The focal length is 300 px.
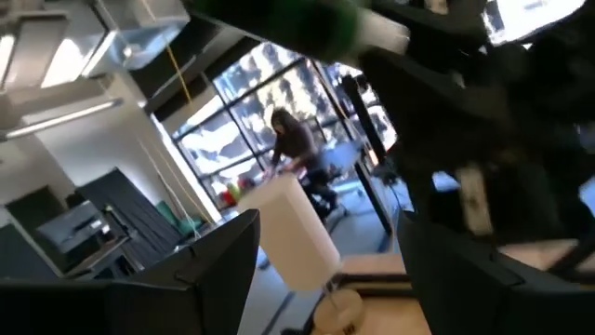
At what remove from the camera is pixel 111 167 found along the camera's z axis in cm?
488.7

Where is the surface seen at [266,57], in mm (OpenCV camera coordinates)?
(-430, -1433, 3803)

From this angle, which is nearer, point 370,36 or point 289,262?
point 370,36

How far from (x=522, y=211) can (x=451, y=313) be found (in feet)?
0.32

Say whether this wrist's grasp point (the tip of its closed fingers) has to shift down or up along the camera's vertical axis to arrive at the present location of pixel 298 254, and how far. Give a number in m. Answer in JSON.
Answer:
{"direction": "down", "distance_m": 0.171}

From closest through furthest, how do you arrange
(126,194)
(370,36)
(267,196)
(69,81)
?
(370,36) → (267,196) → (69,81) → (126,194)

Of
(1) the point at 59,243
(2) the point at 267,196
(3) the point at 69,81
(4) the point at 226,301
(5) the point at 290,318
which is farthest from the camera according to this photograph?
(3) the point at 69,81

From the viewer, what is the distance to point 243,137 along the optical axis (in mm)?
4591

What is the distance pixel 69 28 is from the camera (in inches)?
102.16

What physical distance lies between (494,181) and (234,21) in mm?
148

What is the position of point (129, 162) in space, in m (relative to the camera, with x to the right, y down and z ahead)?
(-2.891, -0.138, 5.069)

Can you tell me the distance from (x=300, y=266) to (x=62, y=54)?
3.48 metres

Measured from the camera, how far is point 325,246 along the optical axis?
0.71 meters

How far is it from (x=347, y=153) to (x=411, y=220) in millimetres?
2316

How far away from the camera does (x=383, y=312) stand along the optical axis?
2.485 feet

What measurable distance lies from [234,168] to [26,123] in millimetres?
2667

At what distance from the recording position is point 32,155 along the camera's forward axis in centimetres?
463.7

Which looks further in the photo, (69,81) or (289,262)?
(69,81)

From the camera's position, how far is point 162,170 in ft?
17.39

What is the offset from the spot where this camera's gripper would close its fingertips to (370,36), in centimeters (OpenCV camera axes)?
(2.2, -8.0, 2.7)

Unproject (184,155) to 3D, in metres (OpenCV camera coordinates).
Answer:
(-2.071, -0.262, 5.375)

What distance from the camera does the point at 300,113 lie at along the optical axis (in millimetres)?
3914

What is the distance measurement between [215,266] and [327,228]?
128.78 inches

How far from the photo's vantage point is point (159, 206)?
5.31m

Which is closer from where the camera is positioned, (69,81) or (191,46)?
(69,81)

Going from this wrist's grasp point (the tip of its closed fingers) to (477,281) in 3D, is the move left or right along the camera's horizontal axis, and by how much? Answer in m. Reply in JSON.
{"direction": "right", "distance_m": 0.028}

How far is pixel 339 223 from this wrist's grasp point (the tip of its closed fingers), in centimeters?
317.7
